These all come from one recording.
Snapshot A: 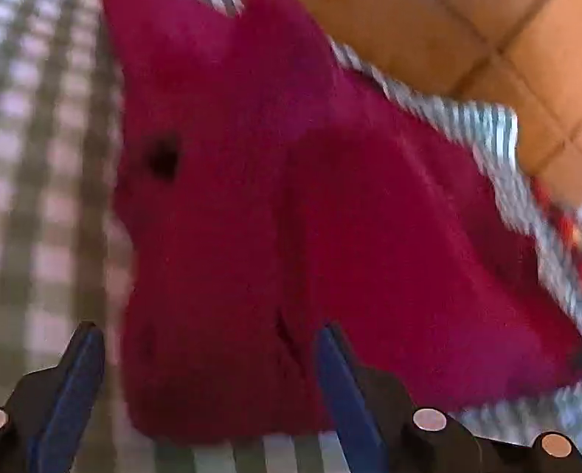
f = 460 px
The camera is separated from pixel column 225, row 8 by 40.5 centimetres.
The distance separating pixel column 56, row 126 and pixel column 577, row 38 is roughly 85.2 centimetres.
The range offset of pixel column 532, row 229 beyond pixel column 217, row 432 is 49.8 centimetres.
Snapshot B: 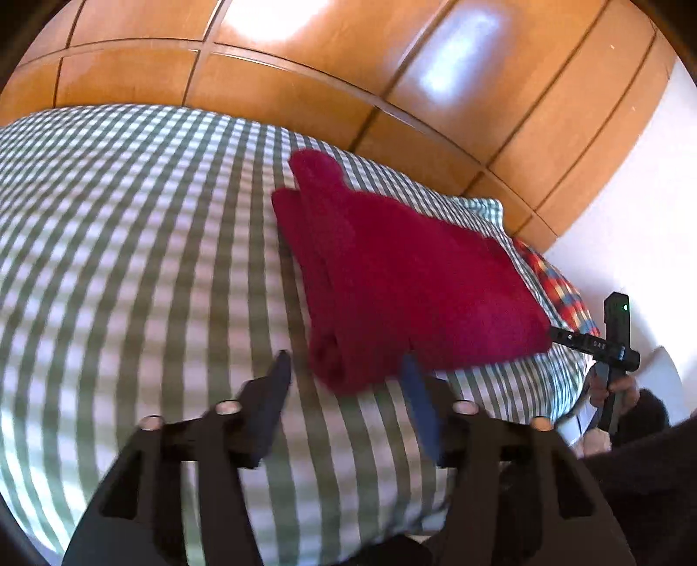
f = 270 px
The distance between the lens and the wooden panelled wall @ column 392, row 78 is 41.9 centimetres.
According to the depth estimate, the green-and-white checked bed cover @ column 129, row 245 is 14.8 centimetres from the camera.
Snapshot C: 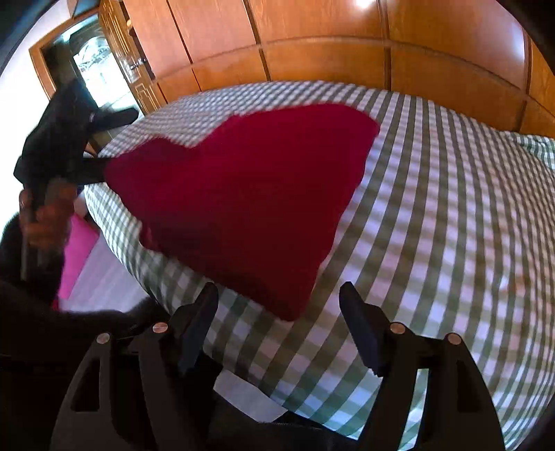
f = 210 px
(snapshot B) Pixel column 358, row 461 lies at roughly 13.9 centimetres from the camera.
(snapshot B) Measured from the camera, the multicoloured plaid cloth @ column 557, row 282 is 63.0 centimetres away.
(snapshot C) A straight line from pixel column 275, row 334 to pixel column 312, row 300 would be 3.8 centimetres long.
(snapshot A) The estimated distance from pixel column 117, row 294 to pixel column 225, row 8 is 34.6 centimetres.
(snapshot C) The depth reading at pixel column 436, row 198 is 18.2 centimetres.
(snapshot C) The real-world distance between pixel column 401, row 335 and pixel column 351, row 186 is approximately 17.1 centimetres.
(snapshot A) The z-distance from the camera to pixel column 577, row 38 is 65.4 centimetres.
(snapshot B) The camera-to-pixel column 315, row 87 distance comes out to 41.1 centimetres.
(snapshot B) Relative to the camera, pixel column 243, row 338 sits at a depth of 15.7 centimetres.
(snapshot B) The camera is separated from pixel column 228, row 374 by 13.7 centimetres.
